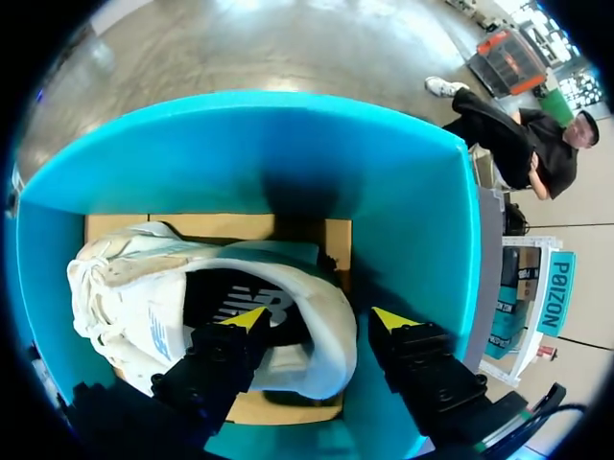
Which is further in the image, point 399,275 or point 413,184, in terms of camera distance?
point 399,275

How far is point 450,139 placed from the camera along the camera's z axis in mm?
60

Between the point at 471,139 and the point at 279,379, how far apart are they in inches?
44.05

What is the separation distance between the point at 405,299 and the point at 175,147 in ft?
0.44

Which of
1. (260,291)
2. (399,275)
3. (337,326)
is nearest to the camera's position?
(337,326)

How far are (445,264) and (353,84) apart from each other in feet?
4.61

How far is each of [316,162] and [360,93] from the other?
133.8 centimetres

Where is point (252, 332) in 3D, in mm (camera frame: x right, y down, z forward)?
(-32, 45, 83)

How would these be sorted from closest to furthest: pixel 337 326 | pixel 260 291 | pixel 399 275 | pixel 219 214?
pixel 337 326
pixel 399 275
pixel 260 291
pixel 219 214

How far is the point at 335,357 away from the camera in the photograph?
0.06 m

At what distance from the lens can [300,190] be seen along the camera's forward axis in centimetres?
11.6

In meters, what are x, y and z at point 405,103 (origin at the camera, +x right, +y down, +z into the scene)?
(0.609, -0.950, 1.124)

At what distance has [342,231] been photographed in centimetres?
19.2

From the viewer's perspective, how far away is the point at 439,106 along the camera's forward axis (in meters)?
1.21

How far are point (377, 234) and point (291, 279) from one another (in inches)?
3.06

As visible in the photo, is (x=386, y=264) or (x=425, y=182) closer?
(x=425, y=182)

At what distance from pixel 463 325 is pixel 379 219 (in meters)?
0.09

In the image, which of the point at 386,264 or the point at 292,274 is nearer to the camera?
the point at 292,274

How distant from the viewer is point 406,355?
6.3 centimetres

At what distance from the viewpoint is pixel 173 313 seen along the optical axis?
0.225 ft

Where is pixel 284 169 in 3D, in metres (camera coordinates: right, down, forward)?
(-0.016, -0.030, 0.087)

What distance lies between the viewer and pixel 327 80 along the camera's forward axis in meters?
1.01

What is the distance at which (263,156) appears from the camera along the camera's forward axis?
2.94 inches
